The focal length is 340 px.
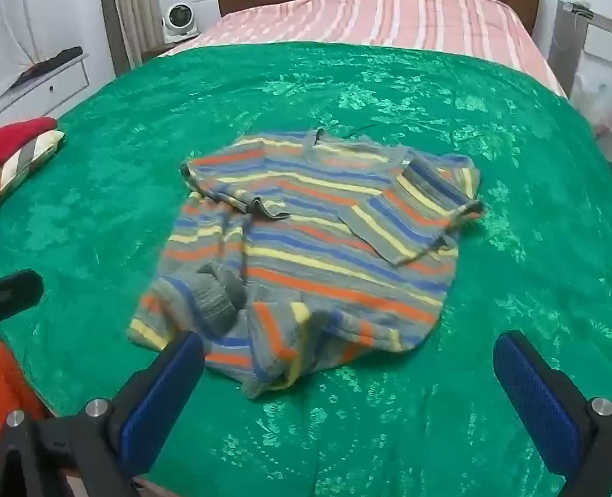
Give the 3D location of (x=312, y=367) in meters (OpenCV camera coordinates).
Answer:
(0.004, 0.101, 0.279)

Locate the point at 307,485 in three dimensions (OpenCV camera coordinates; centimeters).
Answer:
(-0.4, 18.8, 22.6)

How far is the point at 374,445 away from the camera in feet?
0.79

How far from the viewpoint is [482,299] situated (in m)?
0.32

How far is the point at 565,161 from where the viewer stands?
0.47m

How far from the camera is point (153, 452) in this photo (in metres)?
0.07

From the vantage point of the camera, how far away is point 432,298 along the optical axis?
1.060ft

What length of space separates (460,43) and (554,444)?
1.44 meters

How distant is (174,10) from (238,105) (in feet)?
5.86

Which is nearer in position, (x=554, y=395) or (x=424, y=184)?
(x=554, y=395)

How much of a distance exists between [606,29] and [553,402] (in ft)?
5.75

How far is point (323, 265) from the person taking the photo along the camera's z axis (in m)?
0.36

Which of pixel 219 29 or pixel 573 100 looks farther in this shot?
pixel 219 29

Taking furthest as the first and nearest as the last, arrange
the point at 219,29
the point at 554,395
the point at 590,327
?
the point at 219,29 > the point at 590,327 > the point at 554,395

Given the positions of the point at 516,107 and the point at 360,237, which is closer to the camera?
the point at 360,237

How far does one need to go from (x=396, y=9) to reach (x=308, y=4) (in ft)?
1.64

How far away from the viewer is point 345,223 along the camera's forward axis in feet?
1.36

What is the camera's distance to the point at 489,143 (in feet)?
1.68

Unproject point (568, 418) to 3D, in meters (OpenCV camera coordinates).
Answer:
(0.062, 0.043, 0.058)

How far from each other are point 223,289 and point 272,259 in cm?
8.6

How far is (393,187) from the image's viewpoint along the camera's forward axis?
44.5 centimetres

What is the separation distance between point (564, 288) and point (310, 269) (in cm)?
29.3

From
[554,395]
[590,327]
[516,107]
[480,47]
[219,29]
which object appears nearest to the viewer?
[554,395]
